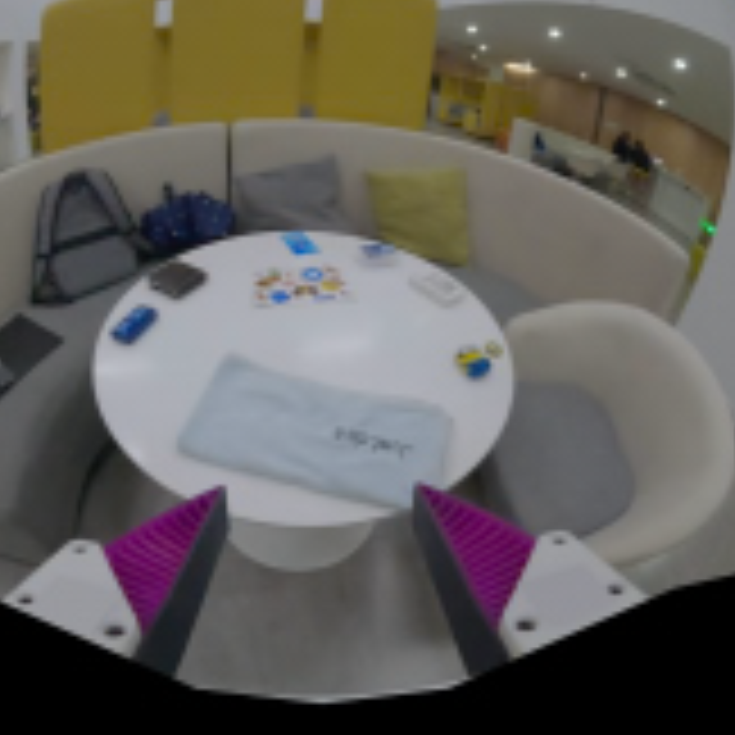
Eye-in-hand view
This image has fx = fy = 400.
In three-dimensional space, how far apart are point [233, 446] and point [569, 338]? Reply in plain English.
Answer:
Somewhere around 89.0 cm.
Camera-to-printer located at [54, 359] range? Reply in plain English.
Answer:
This photo doesn't show any printer.
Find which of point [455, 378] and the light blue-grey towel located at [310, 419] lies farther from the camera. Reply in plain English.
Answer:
I think point [455, 378].
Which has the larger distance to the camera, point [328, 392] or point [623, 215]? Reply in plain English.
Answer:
It would be point [623, 215].
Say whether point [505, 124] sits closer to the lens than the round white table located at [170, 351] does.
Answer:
no
